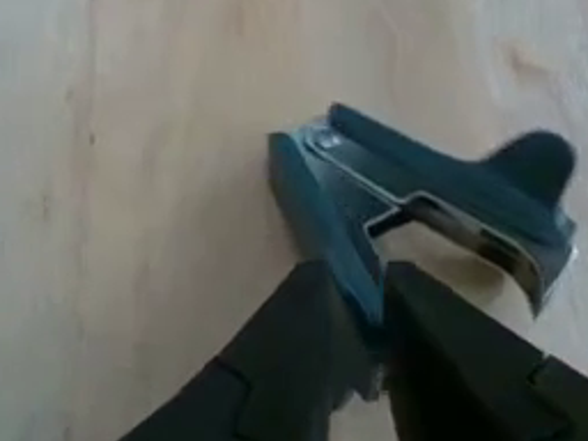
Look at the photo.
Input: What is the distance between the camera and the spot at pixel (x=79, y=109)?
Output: 14.5cm
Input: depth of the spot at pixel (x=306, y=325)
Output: 8.5cm
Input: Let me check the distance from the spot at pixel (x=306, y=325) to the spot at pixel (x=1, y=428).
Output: 6.2cm
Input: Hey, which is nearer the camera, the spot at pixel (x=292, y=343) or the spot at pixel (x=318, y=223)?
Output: the spot at pixel (x=292, y=343)
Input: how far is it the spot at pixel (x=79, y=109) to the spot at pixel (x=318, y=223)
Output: 5.5cm
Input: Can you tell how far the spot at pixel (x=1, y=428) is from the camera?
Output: 11.9cm
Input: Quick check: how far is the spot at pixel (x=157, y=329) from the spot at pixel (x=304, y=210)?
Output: 3.3cm
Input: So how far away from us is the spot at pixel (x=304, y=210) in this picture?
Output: 12.6cm
